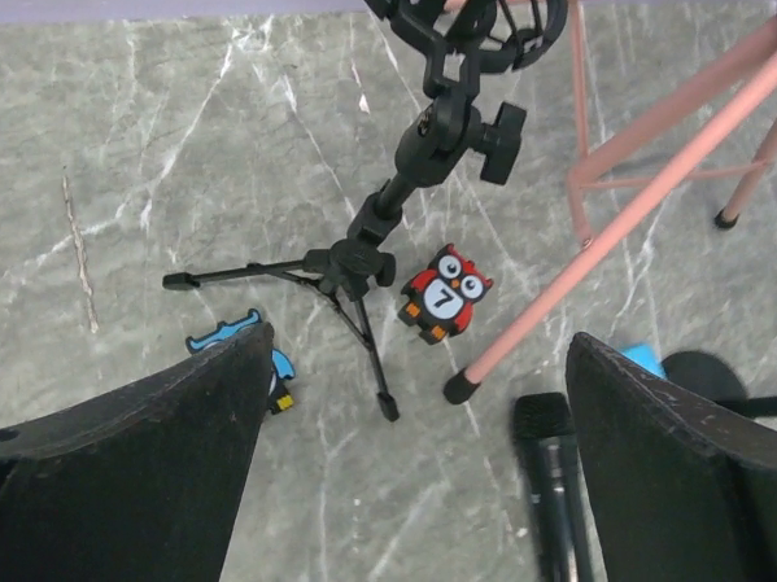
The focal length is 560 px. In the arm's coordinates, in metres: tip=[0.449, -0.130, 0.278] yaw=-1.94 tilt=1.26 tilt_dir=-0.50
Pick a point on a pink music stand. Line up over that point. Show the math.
Pink music stand: at (760, 56)
Spot straight below the gripper: (290, 423)
Offset right in the picture ≈ 0.208 m
Offset up in the picture ≈ 0.188 m
Picture right, in the arm's axes = (cos(yaw), sin(yaw)) = (cos(-1.94), sin(-1.94)) = (-0.361, -0.933)
Picture up, in the arm's axes = (-sin(yaw), cos(yaw)) = (0.933, -0.361)
Move = offset right · picture right + offset up · picture up = 0.208 · (-0.361, -0.933) + 0.188 · (0.933, -0.361) = (0.100, -0.262) m
New position = tip + move = (0.449, -0.130) + (0.100, -0.262) = (0.549, -0.392) m
Distance to move = √(0.100² + (-0.262)²) = 0.280 m
Lined up before the move (within 0.02 m)? 0.280 ≥ 0.02, so no
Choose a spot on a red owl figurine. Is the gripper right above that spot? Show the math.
Red owl figurine: at (448, 287)
Spot straight below the gripper: (290, 423)
Offset right in the picture ≈ 0.104 m
Offset up in the picture ≈ 0.103 m
Picture right, in the arm's axes = (cos(yaw), sin(yaw)) = (cos(-1.94), sin(-1.94)) = (-0.361, -0.933)
Picture up, in the arm's axes = (-sin(yaw), cos(yaw)) = (0.933, -0.361)
Move = offset right · picture right + offset up · picture up = 0.104 · (-0.361, -0.933) + 0.103 · (0.933, -0.361) = (0.059, -0.134) m
New position = tip + move = (0.449, -0.130) + (0.059, -0.134) = (0.508, -0.264) m
Distance to move = √(0.059² + (-0.134)²) = 0.146 m
Lined up (within 0.02 m)? 0.146 ≥ 0.02, so no
